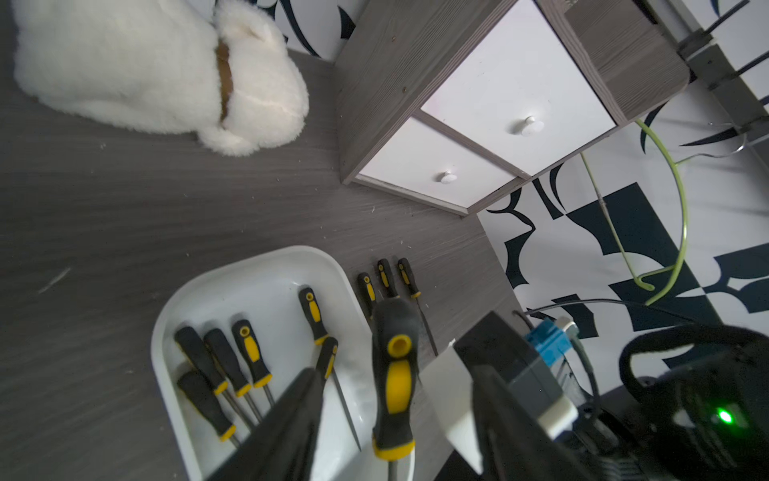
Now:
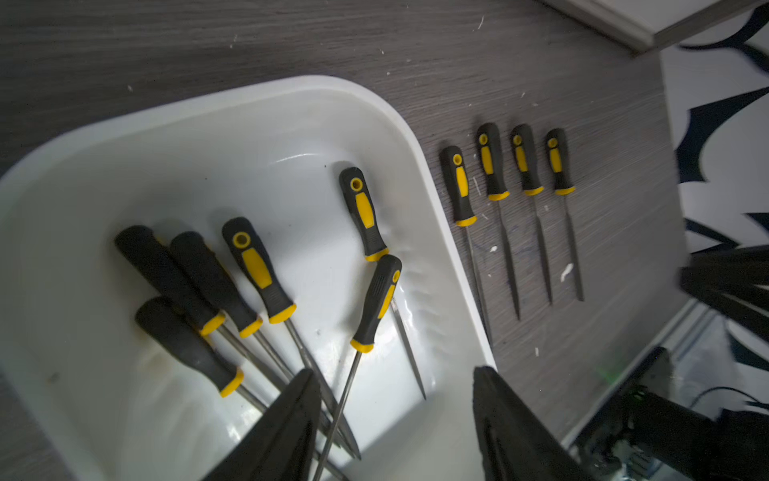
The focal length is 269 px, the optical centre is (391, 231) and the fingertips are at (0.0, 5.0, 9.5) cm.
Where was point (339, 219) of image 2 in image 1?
[299, 318]
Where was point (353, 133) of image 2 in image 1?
[308, 269]
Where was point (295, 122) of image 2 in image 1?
[280, 266]
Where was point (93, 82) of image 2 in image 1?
[169, 253]
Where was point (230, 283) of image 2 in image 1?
[236, 360]
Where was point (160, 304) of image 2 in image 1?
[194, 375]
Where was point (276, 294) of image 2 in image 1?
[260, 366]
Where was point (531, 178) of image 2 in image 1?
[412, 287]
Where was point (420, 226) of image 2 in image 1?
[346, 314]
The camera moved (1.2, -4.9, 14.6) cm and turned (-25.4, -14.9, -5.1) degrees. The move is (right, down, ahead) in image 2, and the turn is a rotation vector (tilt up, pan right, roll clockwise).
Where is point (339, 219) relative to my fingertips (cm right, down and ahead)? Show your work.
Match in image 1: (299, 318)
Lens distortion: small
Corrected for the turn = (299, 318) rotated by (25.4, 14.9, 5.1) degrees = (373, 189)
Parallax in x = 373 - 339 = 34 px
Pixels from centre = 373 - 391 = -18 px
Depth = (focal length × move right - pixels from centre × move ahead) / parallax = (269 × 1.2 - (-18) × 14.6) / 34 = (322.8 - (-262.8)) / 34 = 585.6 / 34 = 17.2 cm
Right of the camera = (x - centre x) × depth / focal length = (339 - 391) × 17.2 / 269 = -3.3 cm
Down from the camera = (y - centre y) × depth / focal length = (219 - 231) × 17.2 / 269 = -0.8 cm
Offset = (right, down, depth) - fingertips = (-3.3, -0.8, 17.2) - (0.0, 5.0, 9.5) = (-3.3, -5.8, 7.7) cm
If I closed now, would that point be between the fingertips? no
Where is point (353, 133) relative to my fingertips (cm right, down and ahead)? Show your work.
Match in image 1: (308, 269)
Lens distortion: small
Corrected for the turn = (308, 269) rotated by (25.4, 14.9, 5.1) degrees = (382, 143)
Parallax in x = 382 - 353 = 29 px
Pixels from centre = 382 - 391 = -9 px
Depth = (focal length × move right - pixels from centre × move ahead) / parallax = (269 × 1.2 - (-9) × 14.6) / 29 = (322.8 - (-131.4)) / 29 = 454.2 / 29 = 15.7 cm
Right of the camera ≈ -2.2 cm
Down from the camera ≈ -5.4 cm
Offset = (right, down, depth) - fingertips = (-2.2, -5.4, 15.7) - (0.0, 5.0, 9.5) = (-2.2, -10.4, 6.2) cm
If I closed now, would that point be between the fingertips? no
